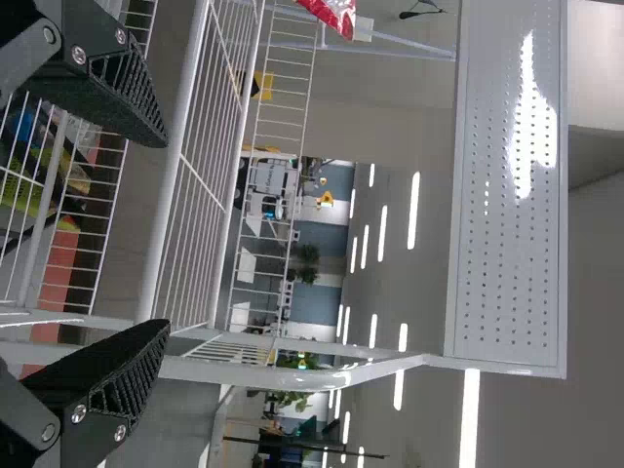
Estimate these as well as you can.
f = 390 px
[request] what's the real distance the spot at (601, 47) to the spot at (474, 388)
No need to be exact.
[reply] 2.8 m
[request] Which is farther away in this picture, the spot at (431, 20) or the spot at (508, 85)?
[reply] The spot at (431, 20)
[request] Next: the spot at (601, 47) or the spot at (522, 63), which is closer to the camera?
[reply] The spot at (522, 63)
[request] What distance is the spot at (276, 84) from the camera at? No need to be exact.
[reply] 1.7 m
[request] How distant is the spot at (276, 84) from the spot at (431, 20)? No need to be exact.
[reply] 0.8 m
[request] Between the spot at (465, 149) and the spot at (522, 63), how far is it? No need to be exact.
[reply] 0.2 m
[request] Say the depth of the spot at (474, 388). No need to be exact.
[reply] 3.4 m
